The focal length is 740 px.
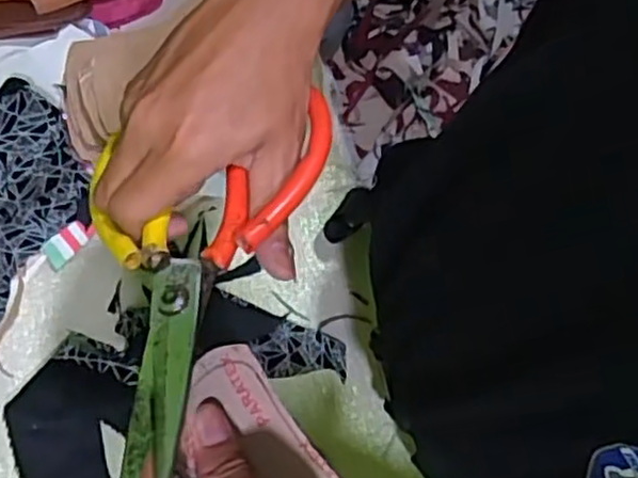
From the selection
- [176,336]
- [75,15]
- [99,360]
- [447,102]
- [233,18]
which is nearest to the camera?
[176,336]

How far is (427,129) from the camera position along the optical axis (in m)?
1.39

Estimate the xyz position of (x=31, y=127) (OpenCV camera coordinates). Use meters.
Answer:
(-0.224, -0.087, 0.556)

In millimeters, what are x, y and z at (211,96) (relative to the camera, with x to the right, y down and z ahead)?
(-45, -60, 307)

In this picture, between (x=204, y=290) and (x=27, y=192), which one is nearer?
(x=204, y=290)

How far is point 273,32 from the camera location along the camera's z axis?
0.32 m

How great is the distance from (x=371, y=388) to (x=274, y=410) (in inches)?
10.50

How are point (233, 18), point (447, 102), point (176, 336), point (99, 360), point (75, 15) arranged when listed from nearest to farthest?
point (176, 336) → point (233, 18) → point (99, 360) → point (75, 15) → point (447, 102)

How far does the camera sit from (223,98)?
0.31 metres

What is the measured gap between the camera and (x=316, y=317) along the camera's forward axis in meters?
0.60

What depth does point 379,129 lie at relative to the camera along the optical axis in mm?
1406

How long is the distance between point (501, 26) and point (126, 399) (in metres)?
1.13

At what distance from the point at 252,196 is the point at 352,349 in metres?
0.30

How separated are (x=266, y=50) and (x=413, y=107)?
112.6 cm

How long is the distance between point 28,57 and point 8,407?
11.00 inches

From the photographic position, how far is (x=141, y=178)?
1.009 ft

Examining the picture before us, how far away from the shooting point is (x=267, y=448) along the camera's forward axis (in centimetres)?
32.8

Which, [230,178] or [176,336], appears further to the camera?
[230,178]

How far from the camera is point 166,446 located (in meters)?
0.26

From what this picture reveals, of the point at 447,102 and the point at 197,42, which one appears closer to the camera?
the point at 197,42

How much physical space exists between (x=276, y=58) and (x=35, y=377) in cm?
36.0

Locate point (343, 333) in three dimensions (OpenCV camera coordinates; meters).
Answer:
(0.018, 0.074, 0.596)

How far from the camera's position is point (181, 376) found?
275 millimetres
